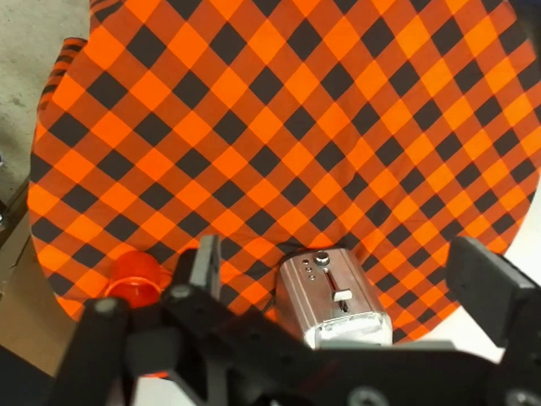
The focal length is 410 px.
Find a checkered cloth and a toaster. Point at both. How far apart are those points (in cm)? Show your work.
Checkered cloth: at (284, 124), depth ≈ 64.6 cm
Toaster: at (332, 314), depth ≈ 65.7 cm
Offset in the image plane ≈ 31.0 cm
Depth offset = 65.7 - 64.6 = 1.1 cm
Distance = √(offset in the image plane² + depth offset²) = √(31.0² + 1.1²) = 31.0 cm
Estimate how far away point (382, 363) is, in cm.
9.2
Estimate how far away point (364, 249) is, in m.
0.812
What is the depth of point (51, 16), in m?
1.170
